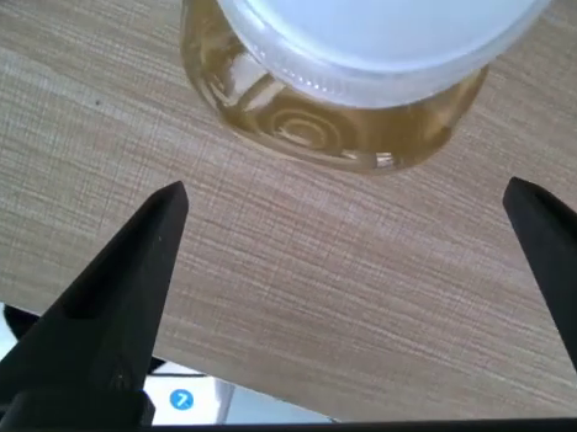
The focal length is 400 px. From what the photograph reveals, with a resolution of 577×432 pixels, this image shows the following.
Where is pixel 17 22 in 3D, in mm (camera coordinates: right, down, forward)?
(-147, -105, 225)

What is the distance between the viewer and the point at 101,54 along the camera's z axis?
0.227 meters

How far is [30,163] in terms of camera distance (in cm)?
23.7

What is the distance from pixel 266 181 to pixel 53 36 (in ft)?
0.461

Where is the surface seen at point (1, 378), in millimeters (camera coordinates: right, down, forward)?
(-45, 26, 66)

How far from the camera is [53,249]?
0.797 feet

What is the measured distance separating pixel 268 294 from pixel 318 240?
4.5cm

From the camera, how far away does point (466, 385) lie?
0.249 meters

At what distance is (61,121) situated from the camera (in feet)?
0.764

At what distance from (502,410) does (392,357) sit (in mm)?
80

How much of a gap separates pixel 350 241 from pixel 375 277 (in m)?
0.027

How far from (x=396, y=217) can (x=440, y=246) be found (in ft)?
0.107

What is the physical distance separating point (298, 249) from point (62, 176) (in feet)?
0.466

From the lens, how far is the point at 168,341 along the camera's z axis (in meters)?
0.241

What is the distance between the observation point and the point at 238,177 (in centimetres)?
23.3

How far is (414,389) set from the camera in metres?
0.250

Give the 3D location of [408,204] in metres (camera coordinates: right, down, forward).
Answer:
(0.070, -0.007, 0.231)

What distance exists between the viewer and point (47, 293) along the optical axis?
0.243 meters
